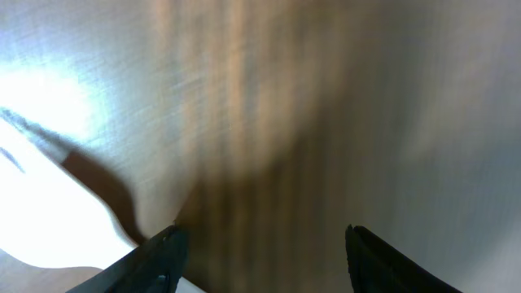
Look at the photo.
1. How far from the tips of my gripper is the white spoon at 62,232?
The white spoon at 62,232 is 6.6 centimetres away.
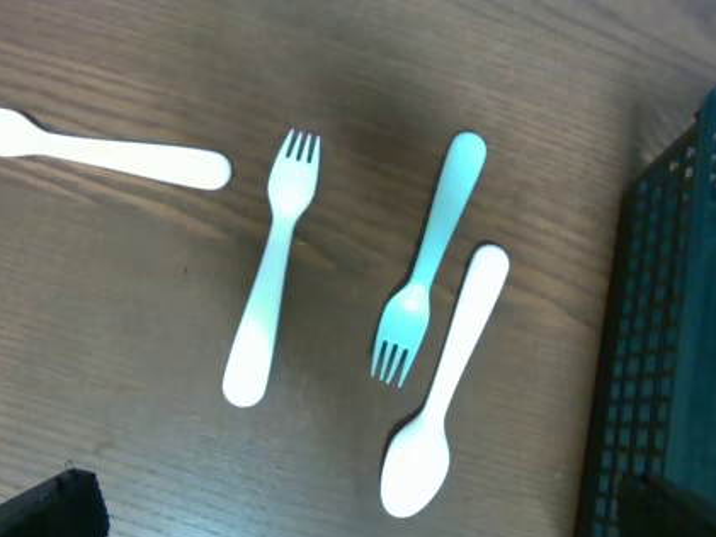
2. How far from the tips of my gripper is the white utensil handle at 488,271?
The white utensil handle at 488,271 is 24.4 centimetres away.
